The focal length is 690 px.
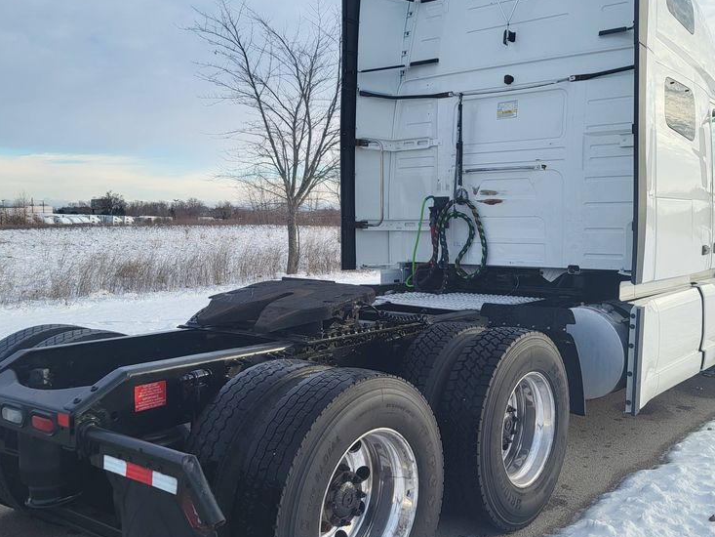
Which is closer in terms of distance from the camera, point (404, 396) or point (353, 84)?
point (404, 396)

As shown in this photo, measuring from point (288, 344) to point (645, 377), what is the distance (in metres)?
2.62

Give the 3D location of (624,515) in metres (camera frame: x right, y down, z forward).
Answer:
(1.41, 1.30, 3.60)

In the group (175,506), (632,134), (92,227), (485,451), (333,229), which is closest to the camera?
(175,506)

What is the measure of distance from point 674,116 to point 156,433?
4255 mm

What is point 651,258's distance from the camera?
465 cm

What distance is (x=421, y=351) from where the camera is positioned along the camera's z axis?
3.67 meters

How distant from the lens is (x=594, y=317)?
446 cm

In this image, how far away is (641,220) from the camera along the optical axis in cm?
441

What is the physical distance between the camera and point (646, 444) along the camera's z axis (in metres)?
4.87

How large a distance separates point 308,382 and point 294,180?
509 inches

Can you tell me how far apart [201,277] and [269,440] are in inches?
453

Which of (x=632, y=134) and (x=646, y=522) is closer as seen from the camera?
(x=646, y=522)

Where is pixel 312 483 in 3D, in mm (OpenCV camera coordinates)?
(-154, 746, 2410)

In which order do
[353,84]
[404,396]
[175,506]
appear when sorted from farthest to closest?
[353,84], [404,396], [175,506]

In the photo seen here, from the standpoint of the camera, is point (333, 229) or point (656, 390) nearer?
point (656, 390)

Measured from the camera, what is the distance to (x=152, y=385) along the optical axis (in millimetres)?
2787

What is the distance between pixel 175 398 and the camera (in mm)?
2935

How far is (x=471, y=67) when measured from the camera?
5.52m

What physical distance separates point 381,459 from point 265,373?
616 millimetres

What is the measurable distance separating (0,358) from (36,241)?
946 inches

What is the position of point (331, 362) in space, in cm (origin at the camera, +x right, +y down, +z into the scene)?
(-14, 49, 363)

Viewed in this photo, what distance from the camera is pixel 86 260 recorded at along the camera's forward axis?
55.0 feet
